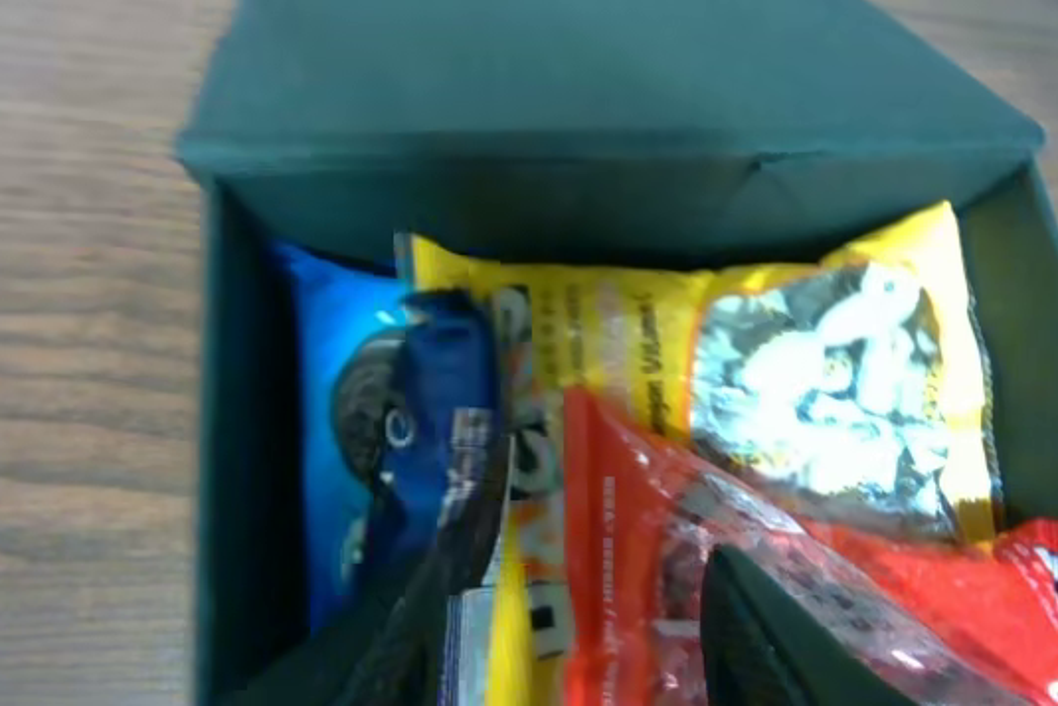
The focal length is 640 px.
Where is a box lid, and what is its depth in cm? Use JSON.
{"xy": [354, 76], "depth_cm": 14.5}
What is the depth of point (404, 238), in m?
0.149
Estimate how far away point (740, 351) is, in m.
0.154
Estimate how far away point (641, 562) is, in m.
0.124
